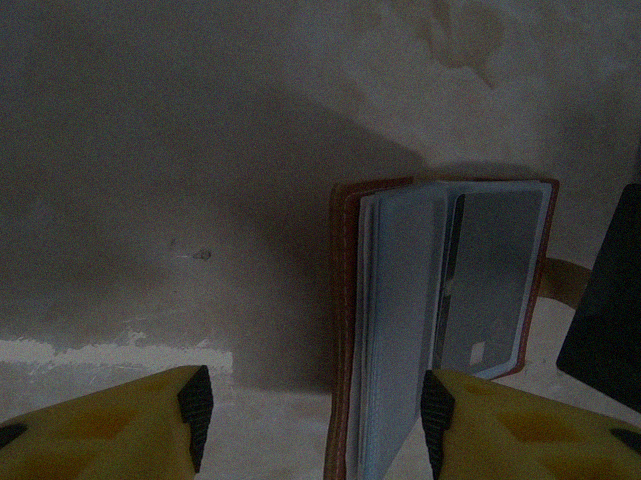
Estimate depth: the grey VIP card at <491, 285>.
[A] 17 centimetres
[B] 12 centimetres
A
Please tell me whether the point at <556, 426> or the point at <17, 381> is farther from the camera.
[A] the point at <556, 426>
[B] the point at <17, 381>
B
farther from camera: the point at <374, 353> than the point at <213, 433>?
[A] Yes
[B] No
B
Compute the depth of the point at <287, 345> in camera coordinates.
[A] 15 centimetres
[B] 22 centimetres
A
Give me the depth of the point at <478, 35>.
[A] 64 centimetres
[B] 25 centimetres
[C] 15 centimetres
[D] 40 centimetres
C
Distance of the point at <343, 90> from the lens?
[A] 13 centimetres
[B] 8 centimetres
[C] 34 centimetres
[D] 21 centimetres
A
